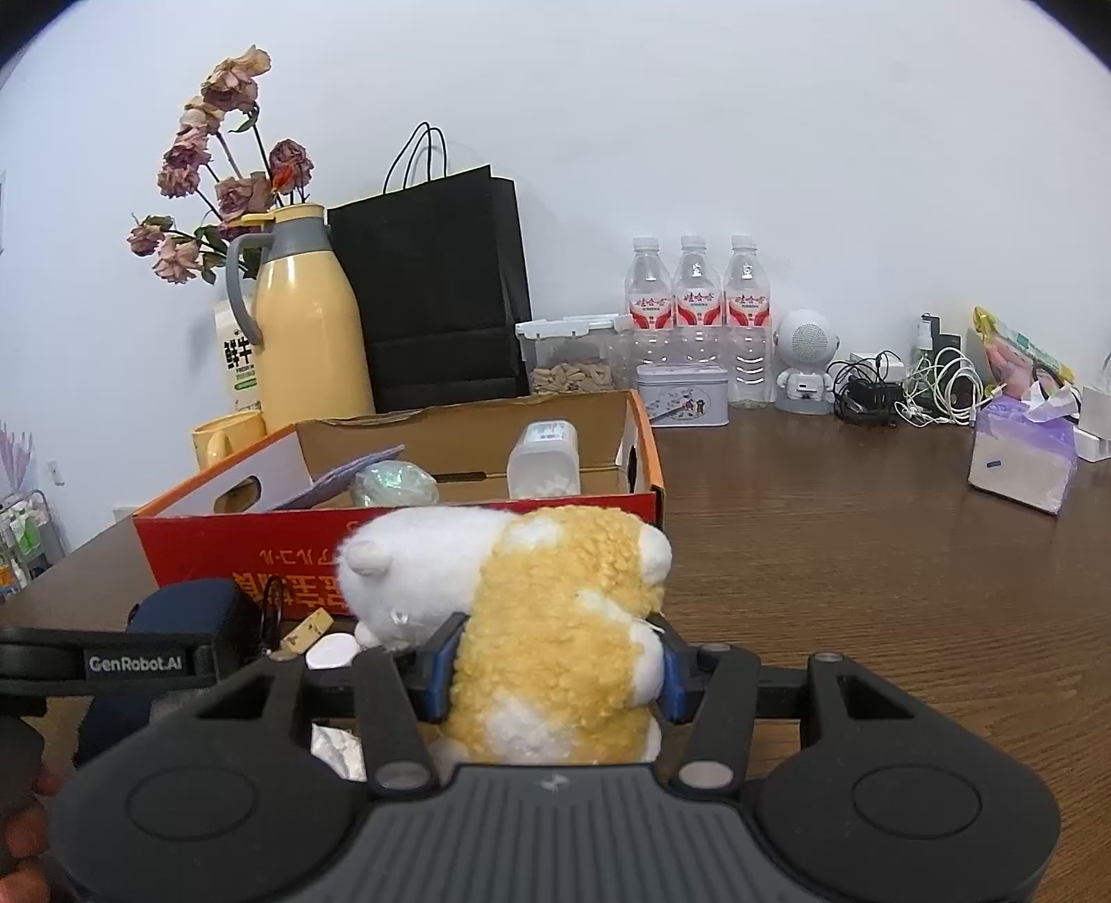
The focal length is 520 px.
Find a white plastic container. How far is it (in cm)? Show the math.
Location: (541, 468)
Edge pixels: (508, 460), (578, 457)
Apparent size = sqrt((578 - 508)^2 + (460 - 457)^2) = 70 px
Physical size ≈ 4.2 cm
Depth = focal length * physical size / apparent size = 520 * 4.2 / 70 = 31.2 cm
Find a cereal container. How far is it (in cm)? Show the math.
Location: (573, 352)
Edge pixels: (523, 360), (628, 350)
Apparent size = sqrt((628 - 523)^2 + (360 - 350)^2) = 105 px
Physical size ≈ 12.2 cm
Depth = focal length * physical size / apparent size = 520 * 12.2 / 105 = 60.4 cm
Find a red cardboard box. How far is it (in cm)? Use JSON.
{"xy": [464, 443], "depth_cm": 45.4}
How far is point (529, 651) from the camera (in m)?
0.107
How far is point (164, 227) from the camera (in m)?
0.546
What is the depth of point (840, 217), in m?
0.547
